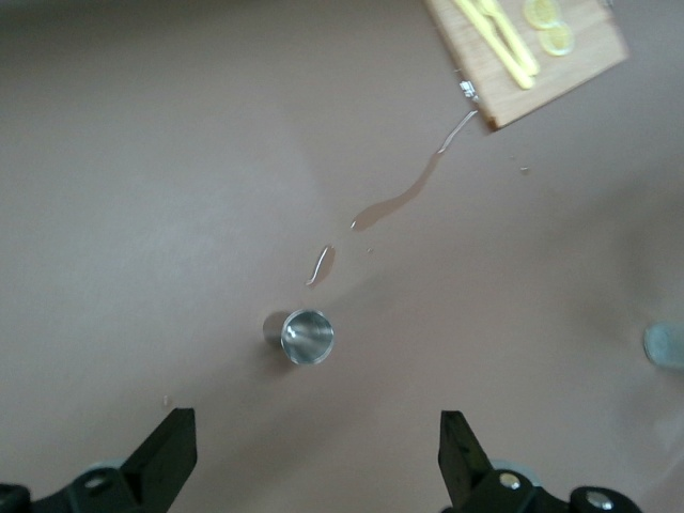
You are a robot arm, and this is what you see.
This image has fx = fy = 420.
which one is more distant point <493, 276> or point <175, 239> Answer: point <493, 276>
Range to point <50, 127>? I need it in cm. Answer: 40.9
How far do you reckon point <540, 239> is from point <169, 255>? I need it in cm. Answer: 51.1
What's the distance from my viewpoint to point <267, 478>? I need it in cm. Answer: 45.2
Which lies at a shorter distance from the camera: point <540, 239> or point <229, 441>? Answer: point <229, 441>
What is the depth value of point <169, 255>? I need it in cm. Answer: 43.7
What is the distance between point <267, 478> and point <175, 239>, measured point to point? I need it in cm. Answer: 27.8
